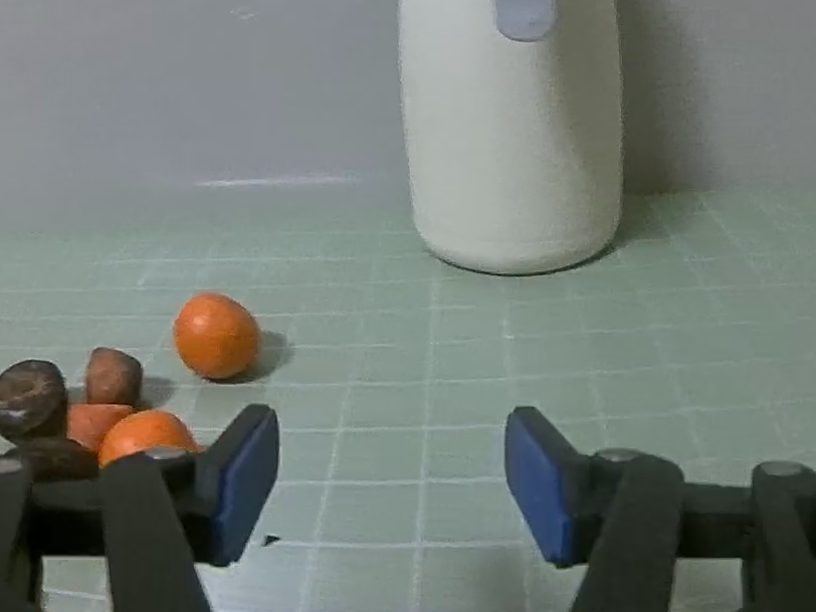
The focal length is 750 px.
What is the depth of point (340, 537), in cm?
25.1
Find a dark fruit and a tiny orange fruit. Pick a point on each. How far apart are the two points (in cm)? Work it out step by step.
Dark fruit: pixel (28, 399), depth: about 30.6 cm
Tiny orange fruit: pixel (218, 336), depth: about 33.2 cm
Offset across the image: about 9.1 cm
Depth offset = 33.2 - 30.6 = 2.6 cm
Distance = sqrt(offset across the image^2 + depth offset^2) = sqrt(9.1^2 + 2.6^2) = 9.5 cm
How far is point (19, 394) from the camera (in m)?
0.31
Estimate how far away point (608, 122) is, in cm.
39.5
